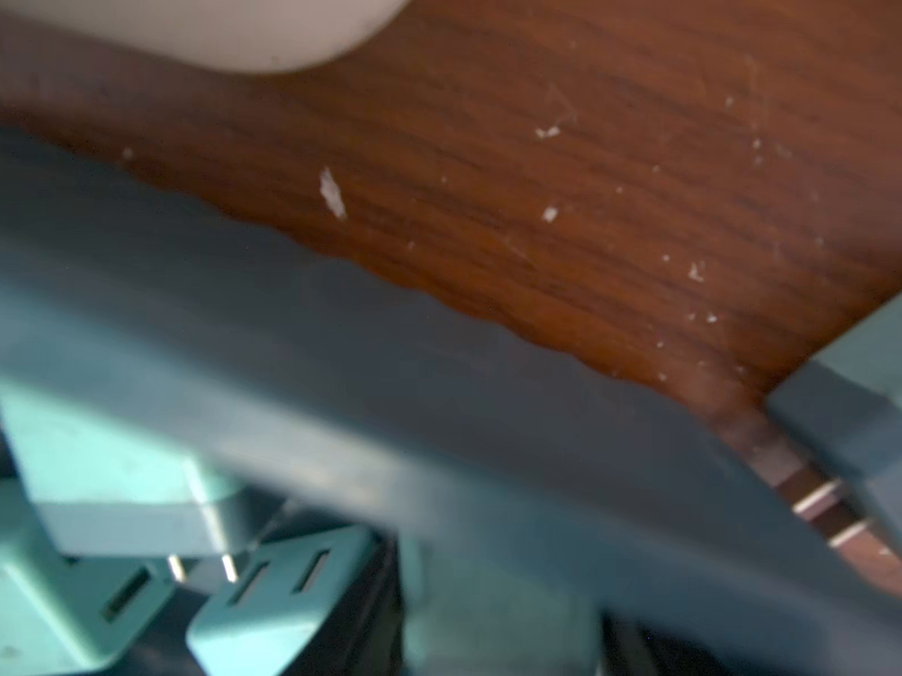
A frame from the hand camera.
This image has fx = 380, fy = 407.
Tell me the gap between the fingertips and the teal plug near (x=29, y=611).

~102 millimeters

